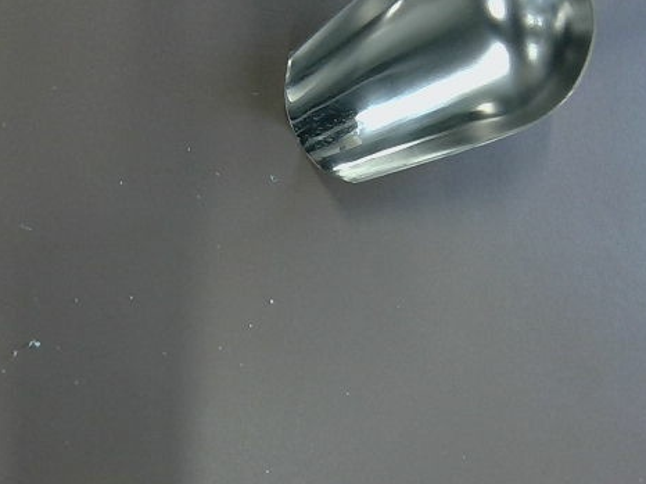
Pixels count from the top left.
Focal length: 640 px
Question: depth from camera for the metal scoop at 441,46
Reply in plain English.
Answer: From the lens, the metal scoop at 441,46 is about 307 millimeters away.

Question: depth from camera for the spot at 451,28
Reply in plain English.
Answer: From the lens, the spot at 451,28 is about 306 millimeters away.

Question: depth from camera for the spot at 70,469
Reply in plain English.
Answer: From the lens, the spot at 70,469 is about 326 millimeters away.

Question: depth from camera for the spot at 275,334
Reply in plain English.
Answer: From the lens, the spot at 275,334 is about 331 millimeters away.

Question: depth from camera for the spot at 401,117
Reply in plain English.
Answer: From the lens, the spot at 401,117 is about 312 millimeters away.

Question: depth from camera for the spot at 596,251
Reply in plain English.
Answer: From the lens, the spot at 596,251 is about 340 millimeters away.

